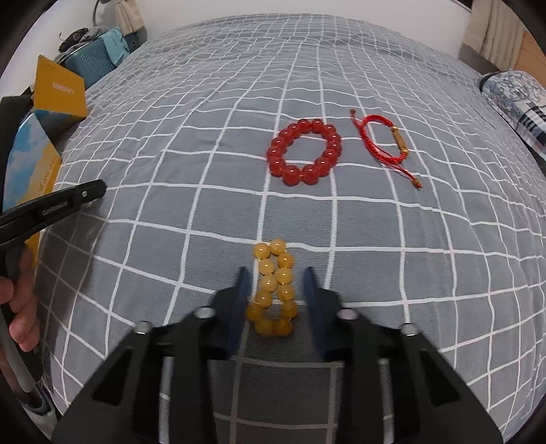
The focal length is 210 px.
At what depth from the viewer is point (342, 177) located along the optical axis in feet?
0.50

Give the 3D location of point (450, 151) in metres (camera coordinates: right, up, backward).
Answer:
(0.206, 0.086, -0.178)

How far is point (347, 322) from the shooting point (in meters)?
0.07

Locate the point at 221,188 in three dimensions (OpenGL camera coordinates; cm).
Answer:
(-4.2, 2.5, -14.8)

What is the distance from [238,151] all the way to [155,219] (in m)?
0.09

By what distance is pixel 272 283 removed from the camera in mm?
114

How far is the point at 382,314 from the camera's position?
0.336ft

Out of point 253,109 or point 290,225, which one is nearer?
point 290,225

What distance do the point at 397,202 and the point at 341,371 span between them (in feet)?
0.40

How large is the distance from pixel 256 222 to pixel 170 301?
7.4cm

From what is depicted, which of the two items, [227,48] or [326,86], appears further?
[227,48]

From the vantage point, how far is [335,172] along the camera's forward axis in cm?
15.6

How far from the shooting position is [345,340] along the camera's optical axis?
65 millimetres

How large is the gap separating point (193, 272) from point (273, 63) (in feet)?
1.35

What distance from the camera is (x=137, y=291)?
110 millimetres

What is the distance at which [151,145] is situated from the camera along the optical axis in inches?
7.16

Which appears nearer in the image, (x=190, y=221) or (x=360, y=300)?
(x=360, y=300)

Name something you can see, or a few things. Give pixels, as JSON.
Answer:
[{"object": "yellow bead bracelet", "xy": [274, 290]}, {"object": "red cord bracelet", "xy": [385, 145]}, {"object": "red bead bracelet", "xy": [304, 151]}]
